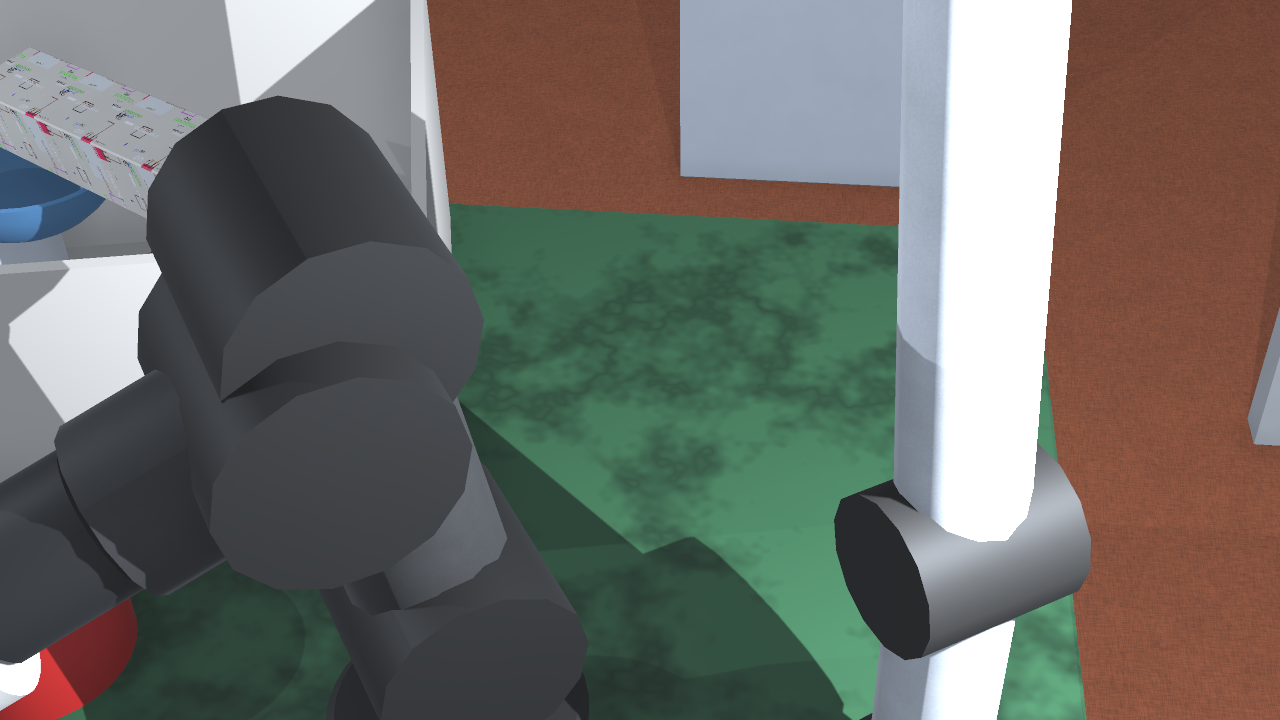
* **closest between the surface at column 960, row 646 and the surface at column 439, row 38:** The surface at column 960, row 646.
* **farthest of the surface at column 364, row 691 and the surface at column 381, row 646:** The surface at column 364, row 691.
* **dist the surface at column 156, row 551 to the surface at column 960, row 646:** 273 millimeters.
